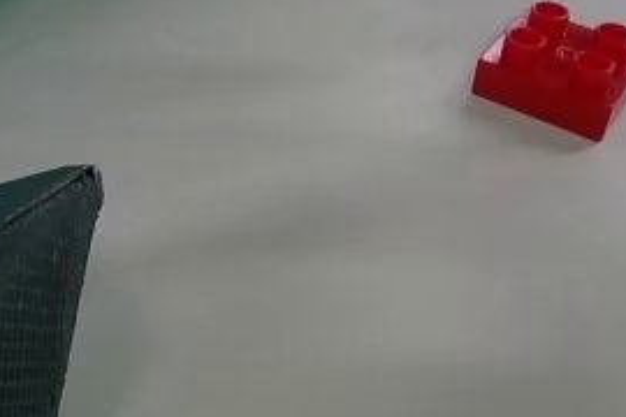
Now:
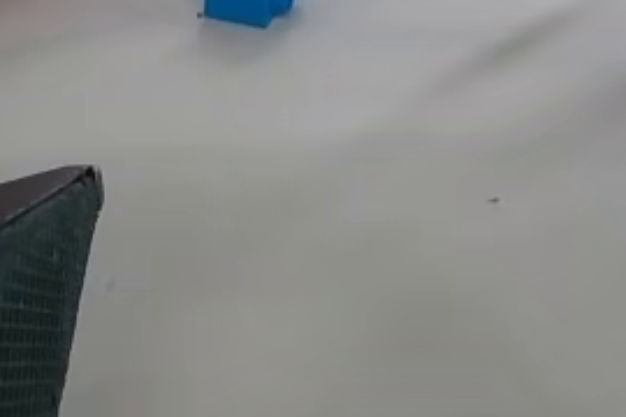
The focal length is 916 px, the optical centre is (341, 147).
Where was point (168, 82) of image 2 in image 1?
out of view
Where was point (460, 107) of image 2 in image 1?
out of view
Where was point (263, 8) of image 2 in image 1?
out of view
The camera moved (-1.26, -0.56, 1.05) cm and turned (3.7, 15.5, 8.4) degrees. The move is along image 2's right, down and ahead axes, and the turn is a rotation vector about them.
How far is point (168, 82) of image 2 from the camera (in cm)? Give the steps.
Match in image 1: out of view, so can't triangulate
Depth by eye ~ 23.0 cm
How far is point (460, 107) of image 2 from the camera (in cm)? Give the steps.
Match in image 1: out of view, so can't triangulate
Depth by eye ~ 23.5 cm
